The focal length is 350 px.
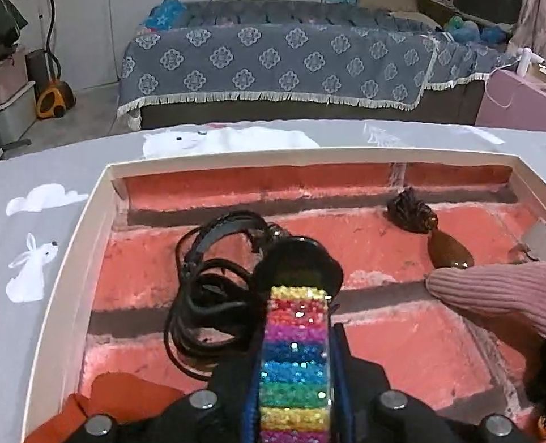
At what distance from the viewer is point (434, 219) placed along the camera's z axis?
213 millimetres

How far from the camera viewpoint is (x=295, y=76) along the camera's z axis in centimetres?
127.7

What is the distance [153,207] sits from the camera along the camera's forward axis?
233 mm

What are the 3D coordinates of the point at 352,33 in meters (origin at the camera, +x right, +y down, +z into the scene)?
(0.299, -0.750, 1.214)

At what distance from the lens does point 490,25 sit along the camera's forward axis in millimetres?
2103

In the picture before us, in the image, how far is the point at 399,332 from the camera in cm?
15.9

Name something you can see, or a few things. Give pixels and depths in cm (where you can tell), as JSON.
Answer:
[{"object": "rainbow rhinestone clip", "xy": [296, 374], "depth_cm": 8.4}, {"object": "red-lined box", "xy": [91, 222], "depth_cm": 18.5}, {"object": "black cords", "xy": [205, 301]}]

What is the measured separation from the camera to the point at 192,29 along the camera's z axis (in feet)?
3.622

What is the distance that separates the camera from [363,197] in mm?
244

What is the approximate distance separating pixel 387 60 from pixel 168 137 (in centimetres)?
129.2

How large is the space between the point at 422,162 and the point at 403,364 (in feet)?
0.534

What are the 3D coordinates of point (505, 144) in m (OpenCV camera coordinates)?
(0.270, -0.095, 0.336)

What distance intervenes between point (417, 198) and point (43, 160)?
1.142 feet

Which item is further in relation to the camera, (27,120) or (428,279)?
(27,120)

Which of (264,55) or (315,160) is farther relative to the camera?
(264,55)

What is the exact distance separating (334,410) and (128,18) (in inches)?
133.68

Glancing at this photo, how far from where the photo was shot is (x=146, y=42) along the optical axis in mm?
1067

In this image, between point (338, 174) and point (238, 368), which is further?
point (338, 174)
